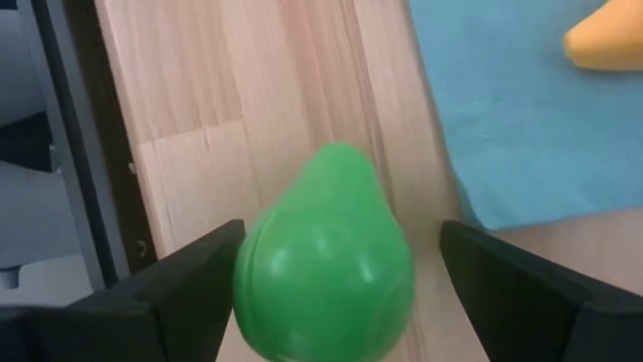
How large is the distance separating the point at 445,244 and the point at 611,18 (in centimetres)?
7.3

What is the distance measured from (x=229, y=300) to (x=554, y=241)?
0.100m

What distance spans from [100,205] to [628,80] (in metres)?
0.181

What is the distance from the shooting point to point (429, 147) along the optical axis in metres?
0.106

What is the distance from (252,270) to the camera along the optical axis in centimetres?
7.9

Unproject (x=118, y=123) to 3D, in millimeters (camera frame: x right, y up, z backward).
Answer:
(-79, 22, -125)

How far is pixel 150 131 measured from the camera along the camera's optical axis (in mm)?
123

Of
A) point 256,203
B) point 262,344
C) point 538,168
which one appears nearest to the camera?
point 262,344

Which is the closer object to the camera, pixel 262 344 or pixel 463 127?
pixel 262 344

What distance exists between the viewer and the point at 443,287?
0.360 feet

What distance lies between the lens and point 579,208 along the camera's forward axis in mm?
97

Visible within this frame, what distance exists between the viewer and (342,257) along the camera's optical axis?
77mm

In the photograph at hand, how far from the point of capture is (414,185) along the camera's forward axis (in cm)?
10.8

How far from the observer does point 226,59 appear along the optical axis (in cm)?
11.5

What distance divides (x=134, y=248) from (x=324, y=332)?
0.298 ft

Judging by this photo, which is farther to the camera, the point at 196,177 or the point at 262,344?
the point at 196,177

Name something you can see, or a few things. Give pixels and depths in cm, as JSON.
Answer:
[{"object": "green pear", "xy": [325, 270], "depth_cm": 7.6}]

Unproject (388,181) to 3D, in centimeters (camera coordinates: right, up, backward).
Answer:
(2.3, -0.1, -10.9)
